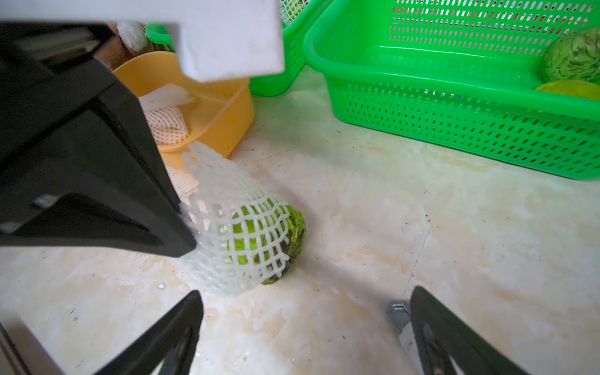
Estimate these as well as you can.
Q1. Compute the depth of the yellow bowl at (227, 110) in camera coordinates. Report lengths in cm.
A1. 25.4 centimetres.

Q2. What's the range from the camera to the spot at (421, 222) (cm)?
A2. 21.9 centimetres.

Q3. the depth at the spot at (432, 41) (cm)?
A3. 35.2 centimetres.

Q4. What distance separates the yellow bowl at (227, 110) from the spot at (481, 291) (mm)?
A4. 308 millimetres.

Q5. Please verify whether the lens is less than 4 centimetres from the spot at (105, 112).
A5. No.

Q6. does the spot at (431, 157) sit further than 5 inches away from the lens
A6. Yes.

